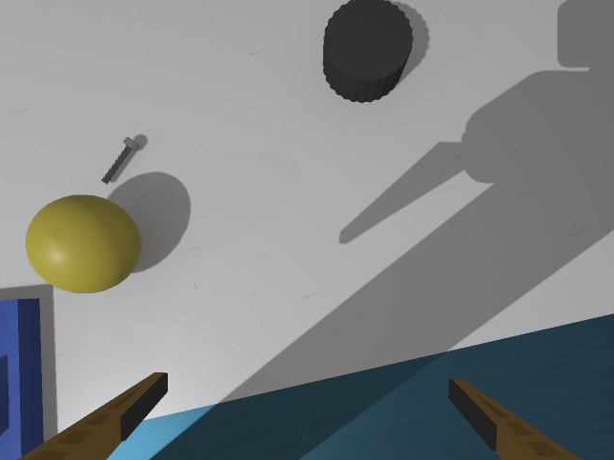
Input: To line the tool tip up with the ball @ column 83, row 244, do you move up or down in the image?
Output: up
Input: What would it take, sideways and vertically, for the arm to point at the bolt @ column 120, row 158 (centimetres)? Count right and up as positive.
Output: (-12.3, 9.8)
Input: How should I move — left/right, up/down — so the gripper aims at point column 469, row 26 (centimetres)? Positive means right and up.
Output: (10.7, 18.7)
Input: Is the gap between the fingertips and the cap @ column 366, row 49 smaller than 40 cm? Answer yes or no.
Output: yes
